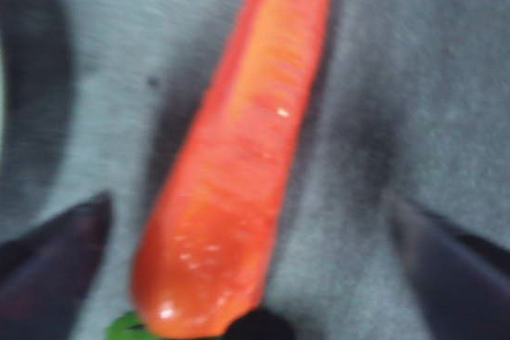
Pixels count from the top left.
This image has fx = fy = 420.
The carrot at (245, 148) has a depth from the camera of twelve centimetres.
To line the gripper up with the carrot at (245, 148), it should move zero centimetres to the left and two centimetres up.
